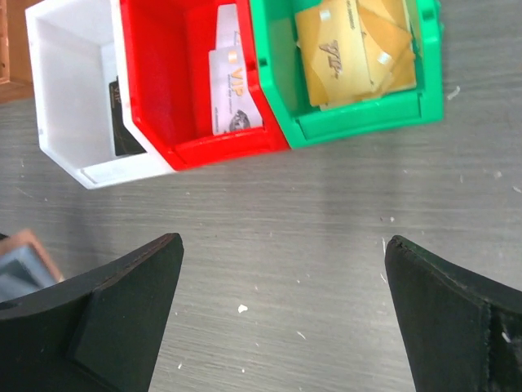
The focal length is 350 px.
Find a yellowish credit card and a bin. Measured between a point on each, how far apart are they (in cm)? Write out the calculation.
Yellowish credit card: pixel (329, 24), depth ≈ 30.2 cm
Bin: pixel (168, 24), depth ≈ 34.1 cm
Offset across the image ≈ 15.3 cm
Depth offset = 34.1 − 30.2 = 3.9 cm
Distance = √(offset across the image² + depth offset²) = √(15.3² + 3.9²) = 15.8 cm
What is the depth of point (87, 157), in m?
0.372
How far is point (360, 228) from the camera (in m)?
0.308
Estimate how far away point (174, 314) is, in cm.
38.3
